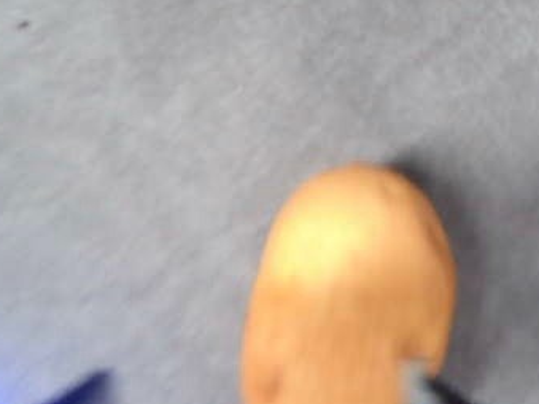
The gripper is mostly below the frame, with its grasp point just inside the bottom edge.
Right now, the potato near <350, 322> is 2.4 inches from the gripper tips.
